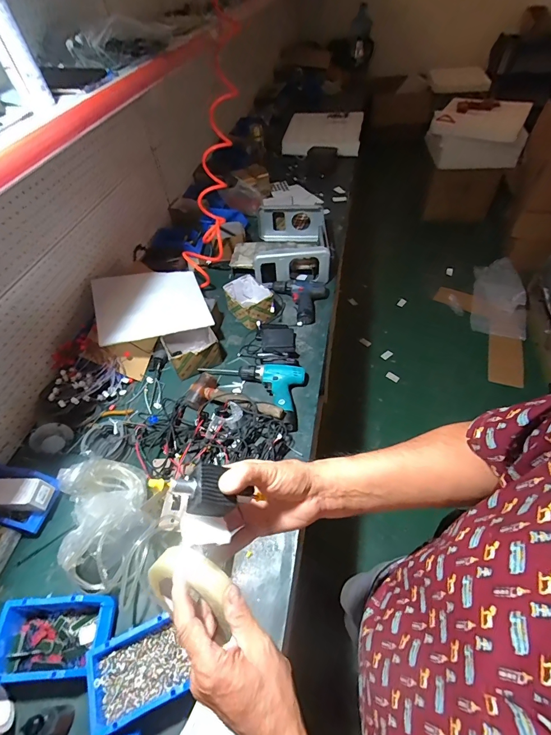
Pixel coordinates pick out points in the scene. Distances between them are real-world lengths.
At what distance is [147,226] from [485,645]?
1.499m

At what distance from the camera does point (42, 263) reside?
0.918 m

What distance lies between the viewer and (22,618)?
658 mm

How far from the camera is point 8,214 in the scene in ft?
2.689

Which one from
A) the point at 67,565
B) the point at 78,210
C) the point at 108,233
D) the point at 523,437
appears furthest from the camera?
the point at 108,233

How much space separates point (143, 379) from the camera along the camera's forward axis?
1.027 m

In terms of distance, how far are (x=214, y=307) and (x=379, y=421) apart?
1098 millimetres

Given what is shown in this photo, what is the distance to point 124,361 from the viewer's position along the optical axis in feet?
3.321

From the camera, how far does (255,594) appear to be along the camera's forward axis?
685mm

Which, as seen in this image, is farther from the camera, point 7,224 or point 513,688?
point 7,224

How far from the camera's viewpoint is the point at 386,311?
2.289m

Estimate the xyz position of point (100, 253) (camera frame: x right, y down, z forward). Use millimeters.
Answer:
(-561, -366, 1130)

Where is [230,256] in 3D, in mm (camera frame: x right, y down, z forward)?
(-170, -417, 1327)

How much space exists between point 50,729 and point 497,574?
715mm

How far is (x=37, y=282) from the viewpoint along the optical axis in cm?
90.9

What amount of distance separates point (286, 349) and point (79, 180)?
0.754 meters

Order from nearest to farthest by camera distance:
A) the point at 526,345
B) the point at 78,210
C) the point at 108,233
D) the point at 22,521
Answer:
the point at 22,521 → the point at 78,210 → the point at 108,233 → the point at 526,345

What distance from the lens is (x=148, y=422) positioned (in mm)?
909

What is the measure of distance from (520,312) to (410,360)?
750 millimetres

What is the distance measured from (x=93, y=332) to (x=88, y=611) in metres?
0.667

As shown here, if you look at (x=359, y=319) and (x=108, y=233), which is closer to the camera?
(x=108, y=233)

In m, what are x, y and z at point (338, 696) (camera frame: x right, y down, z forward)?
(0.204, 1.071, 1.146)

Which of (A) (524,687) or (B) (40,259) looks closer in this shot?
(A) (524,687)
